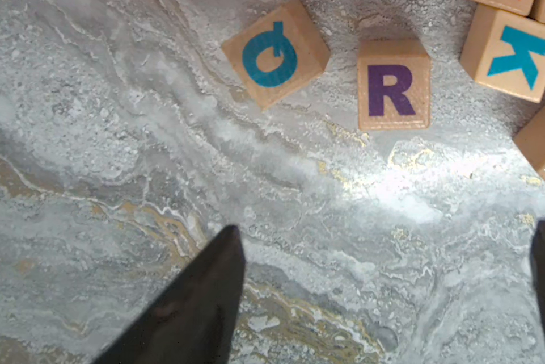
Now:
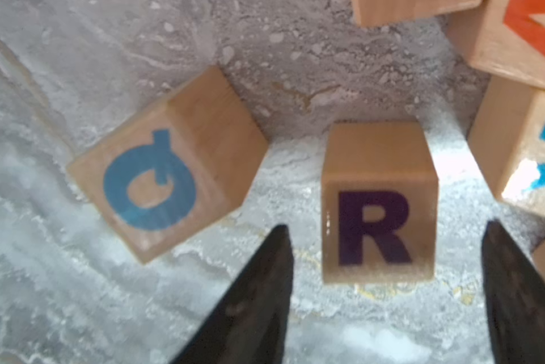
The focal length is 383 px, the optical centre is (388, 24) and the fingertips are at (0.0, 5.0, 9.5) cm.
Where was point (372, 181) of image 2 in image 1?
[389, 59]
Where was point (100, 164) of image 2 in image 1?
[241, 43]
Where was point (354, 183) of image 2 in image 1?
[377, 60]
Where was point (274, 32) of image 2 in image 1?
out of view
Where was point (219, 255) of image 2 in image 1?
[294, 135]
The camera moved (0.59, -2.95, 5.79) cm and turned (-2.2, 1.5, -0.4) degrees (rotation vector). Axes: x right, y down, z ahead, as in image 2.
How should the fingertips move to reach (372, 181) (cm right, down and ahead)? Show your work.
In image 1: (389, 59)
Lens distortion: small
With the camera's turn undone = (389, 59) rotated by (2.2, -1.5, 0.4) degrees = (379, 44)
Disparity in y = 44 - 181 = -137 px
Pixels from centre = 44 - 24 = 20 px
Depth = (focal length * move down - pixels from centre * move ahead) / disparity = (383 * (-2.95) - 20 * 5.79) / (-137) = (-1129.85 - 115.8) / (-137) = -1245.65 / (-137) = 9.1 cm
Right of the camera ~ -0.4 cm
Down from the camera ~ 3.5 cm
Offset = (right, down, depth) - fingertips = (-0.4, 3.5, 9.1) - (0.0, 5.0, 9.5) = (-0.4, -1.5, -0.4) cm
Is that point where the fingertips would close? maybe
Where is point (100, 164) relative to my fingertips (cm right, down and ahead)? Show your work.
In image 1: (241, 43)
Lens distortion: small
With the camera's turn undone = (241, 43) rotated by (2.2, -1.5, 0.4) degrees = (229, 27)
Disparity in y = 27 - 164 = -137 px
Pixels from centre = 27 - 24 = 3 px
Depth = (focal length * move down - pixels from centre * move ahead) / disparity = (383 * (-2.95) - 3 * 5.79) / (-137) = (-1129.85 - 17.37) / (-137) = -1147.22 / (-137) = 8.4 cm
Right of the camera ~ -6.3 cm
Down from the camera ~ 2.9 cm
Offset = (right, down, depth) - fingertips = (-6.3, 2.9, 8.4) - (0.0, 5.0, 9.5) = (-6.3, -2.1, -1.1) cm
Is that point where the fingertips would close? no
